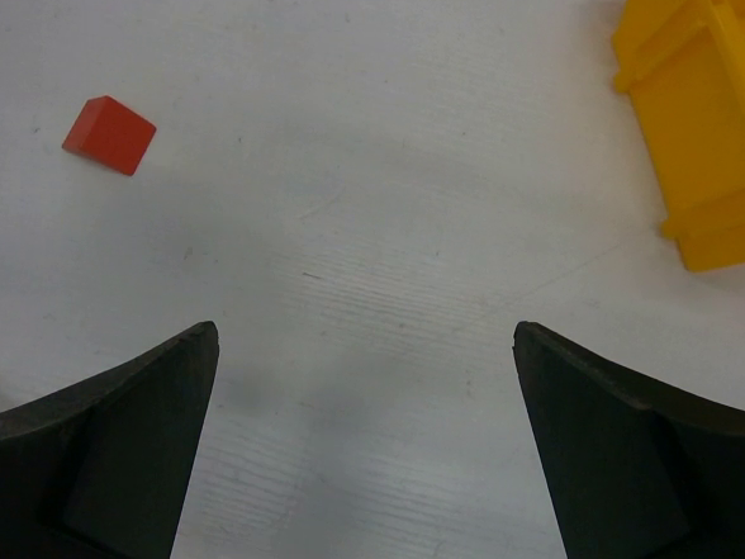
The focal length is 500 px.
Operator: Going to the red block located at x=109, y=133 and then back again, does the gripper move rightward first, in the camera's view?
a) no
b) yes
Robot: a
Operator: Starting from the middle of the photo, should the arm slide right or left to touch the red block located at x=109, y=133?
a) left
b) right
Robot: a
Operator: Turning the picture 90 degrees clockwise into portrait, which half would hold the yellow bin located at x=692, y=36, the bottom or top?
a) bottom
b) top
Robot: a
